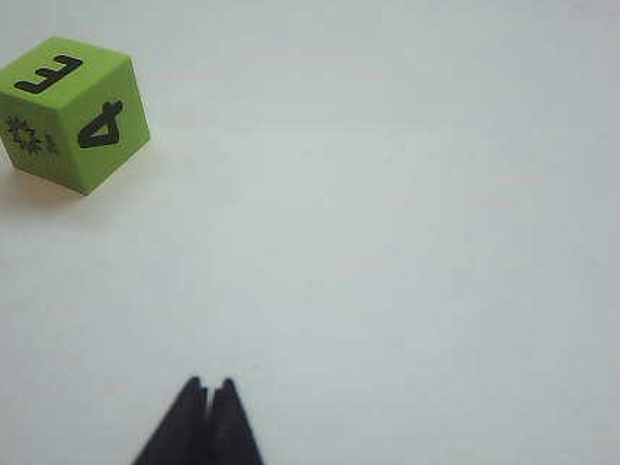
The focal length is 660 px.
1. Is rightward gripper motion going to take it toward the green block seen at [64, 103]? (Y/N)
N
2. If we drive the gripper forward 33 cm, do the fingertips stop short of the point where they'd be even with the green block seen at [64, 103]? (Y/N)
N
